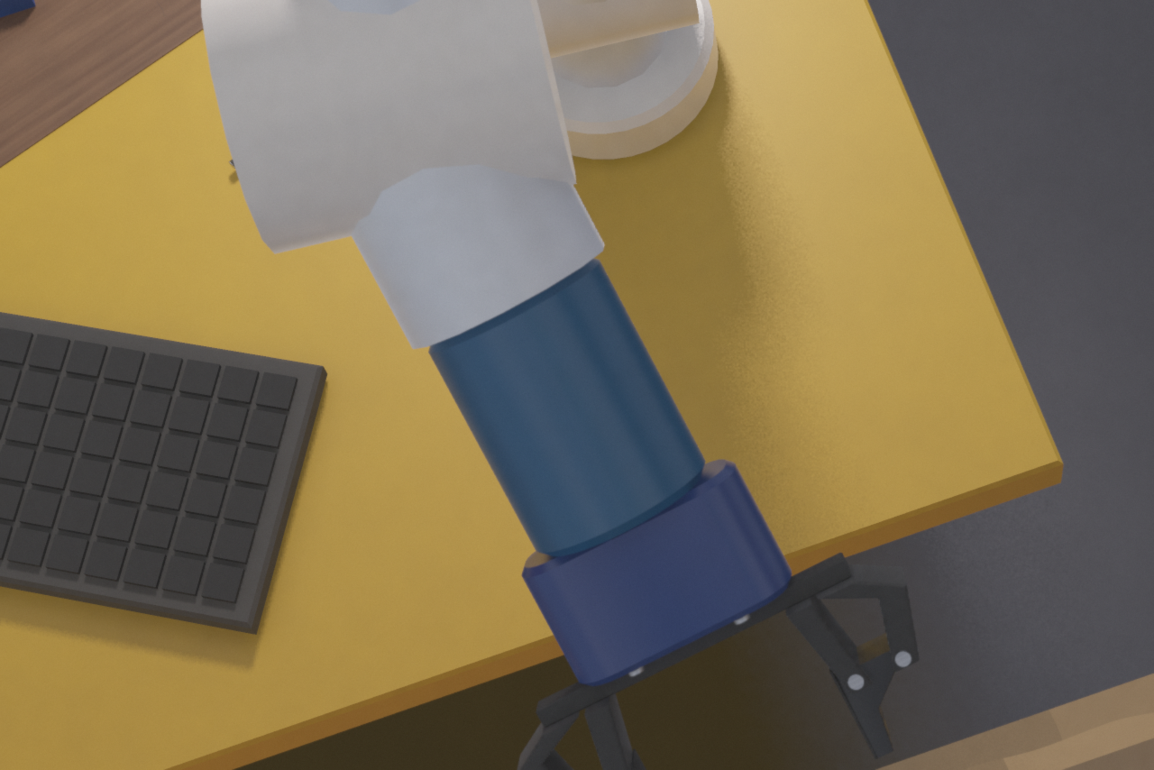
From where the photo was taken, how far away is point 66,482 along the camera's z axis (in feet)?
4.079

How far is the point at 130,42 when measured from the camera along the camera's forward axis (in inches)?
52.93

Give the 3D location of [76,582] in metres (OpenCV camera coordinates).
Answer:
(-0.230, 0.091, 1.225)

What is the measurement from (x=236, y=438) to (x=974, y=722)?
846 mm

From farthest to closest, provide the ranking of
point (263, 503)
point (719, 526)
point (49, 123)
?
point (49, 123) → point (263, 503) → point (719, 526)

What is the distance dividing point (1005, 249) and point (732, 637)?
1.221 feet

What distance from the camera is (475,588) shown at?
121.6cm

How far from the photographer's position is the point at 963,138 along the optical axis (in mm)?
2096

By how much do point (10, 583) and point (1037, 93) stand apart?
43.99 inches

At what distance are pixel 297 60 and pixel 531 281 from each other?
8.7 centimetres

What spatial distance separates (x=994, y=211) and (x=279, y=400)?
3.141 ft

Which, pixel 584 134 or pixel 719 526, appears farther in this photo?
pixel 584 134

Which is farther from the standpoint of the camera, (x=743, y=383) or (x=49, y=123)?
(x=49, y=123)

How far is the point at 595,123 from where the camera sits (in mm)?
1257

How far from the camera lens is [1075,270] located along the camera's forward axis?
2.043 meters

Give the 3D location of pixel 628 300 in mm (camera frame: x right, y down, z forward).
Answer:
(24, -40, 1260)

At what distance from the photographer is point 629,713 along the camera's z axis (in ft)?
6.425

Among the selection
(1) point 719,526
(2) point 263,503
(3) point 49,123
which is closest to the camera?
(1) point 719,526

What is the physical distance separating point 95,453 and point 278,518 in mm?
94

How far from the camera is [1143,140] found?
2.076 meters

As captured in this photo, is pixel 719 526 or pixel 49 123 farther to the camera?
pixel 49 123

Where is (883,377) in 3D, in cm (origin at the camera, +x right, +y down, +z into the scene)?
(14.1, -0.4, 123.0)

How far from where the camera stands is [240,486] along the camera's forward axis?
4.045ft
